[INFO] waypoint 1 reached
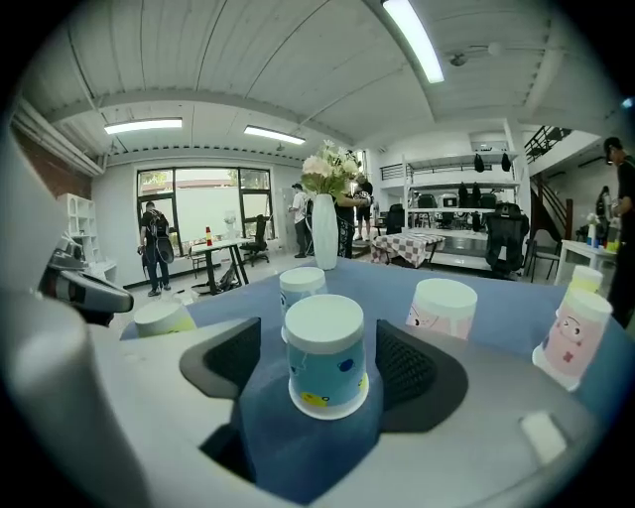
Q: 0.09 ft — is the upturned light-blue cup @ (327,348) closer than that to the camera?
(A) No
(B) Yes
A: A
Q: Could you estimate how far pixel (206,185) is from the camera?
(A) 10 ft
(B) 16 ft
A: A
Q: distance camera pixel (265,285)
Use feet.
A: 1 ft.
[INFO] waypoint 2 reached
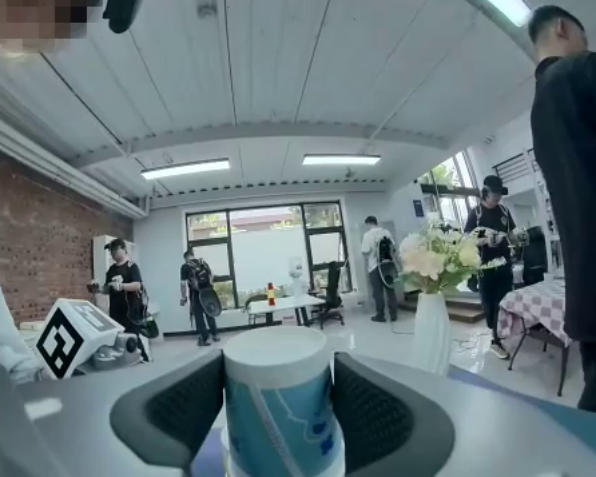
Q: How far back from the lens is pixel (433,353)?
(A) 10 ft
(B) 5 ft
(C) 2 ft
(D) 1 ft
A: D
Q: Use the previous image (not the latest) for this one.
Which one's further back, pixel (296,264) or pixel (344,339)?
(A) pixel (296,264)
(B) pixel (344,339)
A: A
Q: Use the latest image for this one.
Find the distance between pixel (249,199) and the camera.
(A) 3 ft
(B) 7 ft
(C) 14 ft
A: C
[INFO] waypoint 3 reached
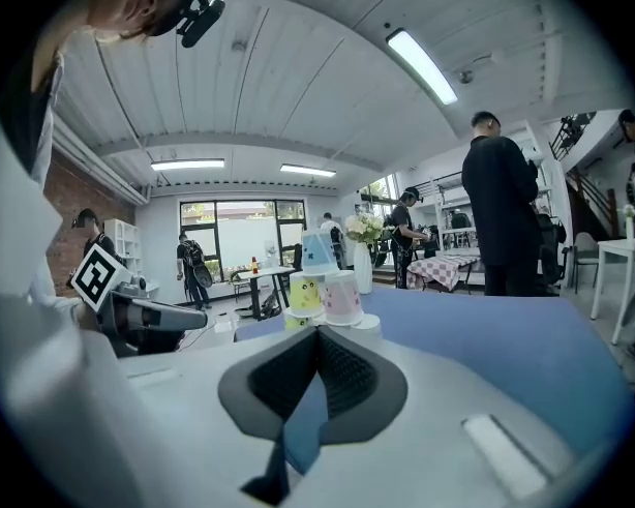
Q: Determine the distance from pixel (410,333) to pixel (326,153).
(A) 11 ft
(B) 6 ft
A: A
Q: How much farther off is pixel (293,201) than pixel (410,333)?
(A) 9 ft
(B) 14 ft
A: B
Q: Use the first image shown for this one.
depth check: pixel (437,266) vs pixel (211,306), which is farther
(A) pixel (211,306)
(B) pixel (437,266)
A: B
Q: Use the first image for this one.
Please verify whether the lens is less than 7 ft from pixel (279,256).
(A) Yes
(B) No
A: B
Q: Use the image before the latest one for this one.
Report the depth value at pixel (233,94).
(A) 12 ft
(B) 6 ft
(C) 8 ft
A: B
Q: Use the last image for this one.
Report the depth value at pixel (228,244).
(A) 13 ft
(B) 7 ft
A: A
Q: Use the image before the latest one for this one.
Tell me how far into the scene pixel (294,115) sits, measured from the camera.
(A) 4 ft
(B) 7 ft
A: B
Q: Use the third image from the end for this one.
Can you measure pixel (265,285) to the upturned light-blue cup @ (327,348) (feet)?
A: 1 ft.
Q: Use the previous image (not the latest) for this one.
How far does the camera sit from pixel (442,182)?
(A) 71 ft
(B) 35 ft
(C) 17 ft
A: C
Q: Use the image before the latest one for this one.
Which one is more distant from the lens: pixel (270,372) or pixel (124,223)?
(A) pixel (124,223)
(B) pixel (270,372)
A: A
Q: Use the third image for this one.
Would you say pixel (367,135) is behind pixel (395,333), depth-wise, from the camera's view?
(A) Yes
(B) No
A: A
